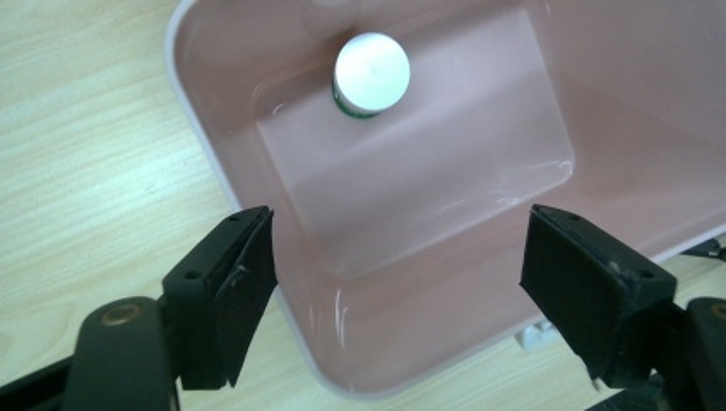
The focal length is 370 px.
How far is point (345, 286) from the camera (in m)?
0.264
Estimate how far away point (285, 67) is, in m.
0.239
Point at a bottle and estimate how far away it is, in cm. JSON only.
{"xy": [370, 76], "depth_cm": 19.4}
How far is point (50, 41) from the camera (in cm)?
22.1
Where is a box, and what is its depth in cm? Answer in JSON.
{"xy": [428, 187], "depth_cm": 26.3}
